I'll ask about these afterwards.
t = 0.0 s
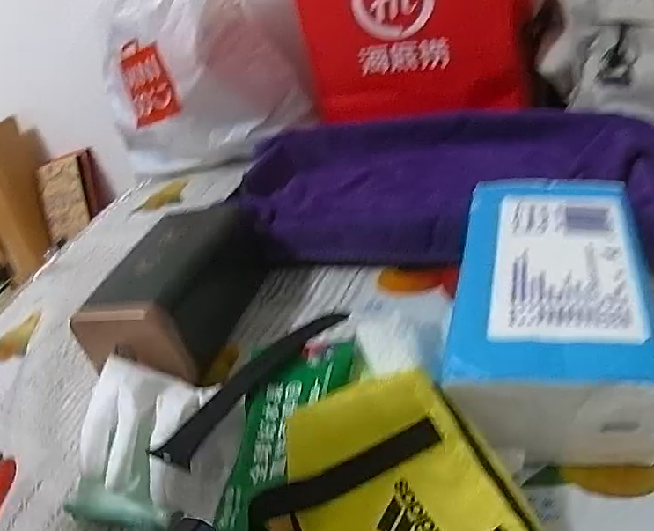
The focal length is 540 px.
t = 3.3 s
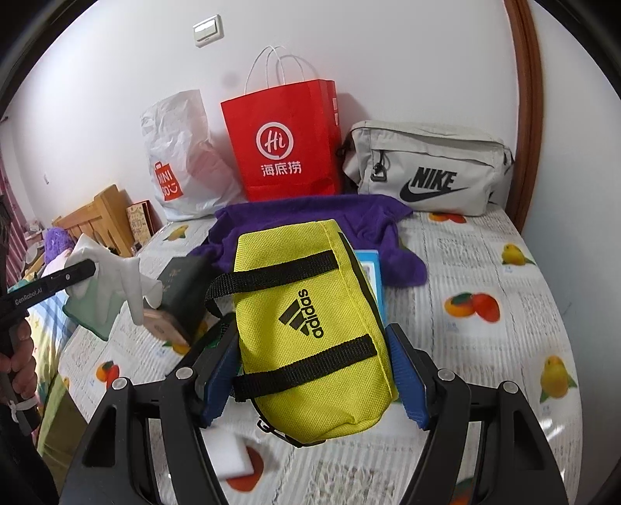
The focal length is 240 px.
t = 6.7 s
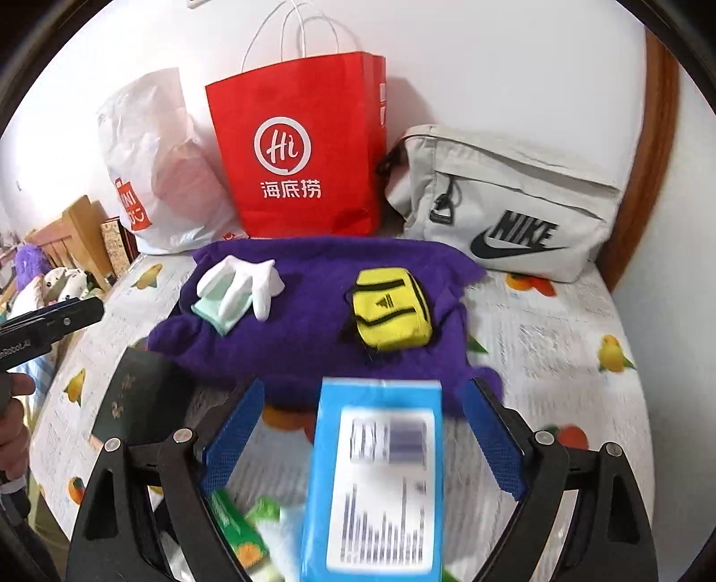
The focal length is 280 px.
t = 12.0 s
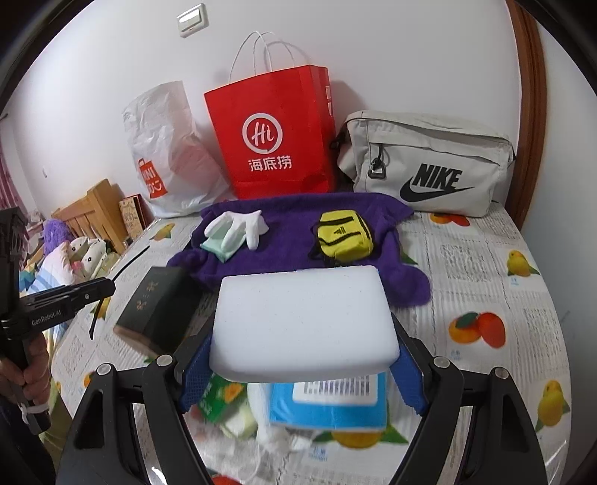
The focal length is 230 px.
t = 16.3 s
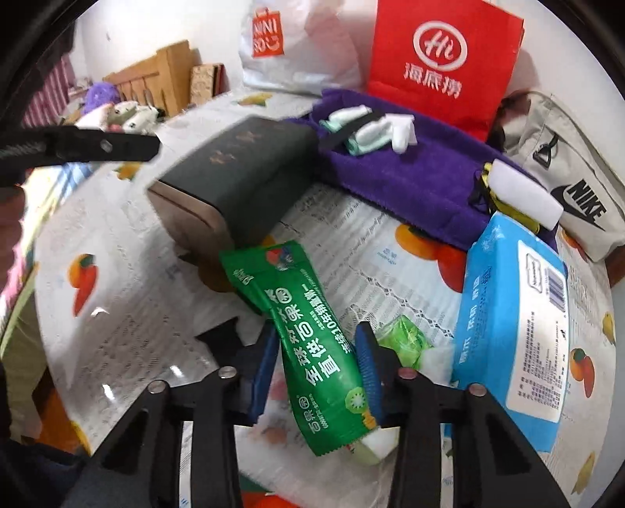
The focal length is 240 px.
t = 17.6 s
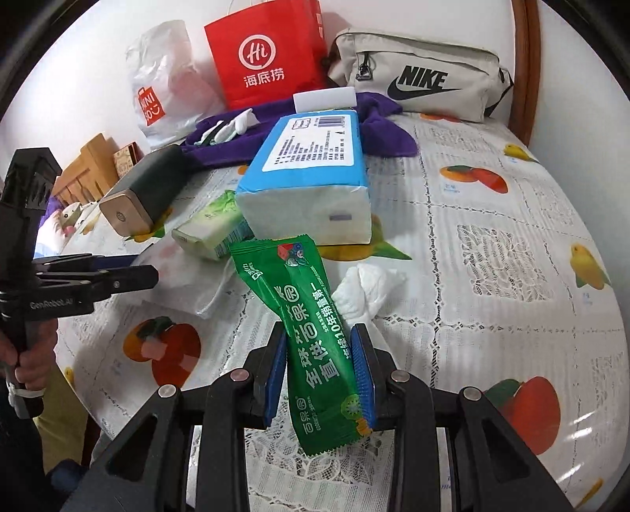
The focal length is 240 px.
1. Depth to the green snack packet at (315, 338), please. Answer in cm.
11.1
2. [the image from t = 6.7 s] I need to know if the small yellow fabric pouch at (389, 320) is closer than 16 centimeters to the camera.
no
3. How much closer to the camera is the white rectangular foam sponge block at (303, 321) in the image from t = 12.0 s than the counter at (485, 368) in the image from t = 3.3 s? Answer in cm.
10.8
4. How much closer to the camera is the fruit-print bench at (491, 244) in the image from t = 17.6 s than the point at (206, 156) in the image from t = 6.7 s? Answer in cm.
25.8
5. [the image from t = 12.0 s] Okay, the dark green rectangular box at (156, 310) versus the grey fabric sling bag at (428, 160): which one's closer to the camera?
dark green rectangular box
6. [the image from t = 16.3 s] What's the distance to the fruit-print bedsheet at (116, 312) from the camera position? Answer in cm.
13.9
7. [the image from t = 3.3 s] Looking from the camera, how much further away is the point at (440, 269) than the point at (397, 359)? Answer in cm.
23.4
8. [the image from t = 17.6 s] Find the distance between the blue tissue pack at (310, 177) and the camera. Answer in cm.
14.4
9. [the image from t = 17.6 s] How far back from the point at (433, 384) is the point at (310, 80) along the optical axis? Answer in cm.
26.6
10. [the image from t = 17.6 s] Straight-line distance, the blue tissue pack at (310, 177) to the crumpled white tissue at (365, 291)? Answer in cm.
7.7
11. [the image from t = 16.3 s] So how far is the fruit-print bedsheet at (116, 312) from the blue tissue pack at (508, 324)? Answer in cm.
26.5
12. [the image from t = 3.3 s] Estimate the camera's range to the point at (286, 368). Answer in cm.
9.5
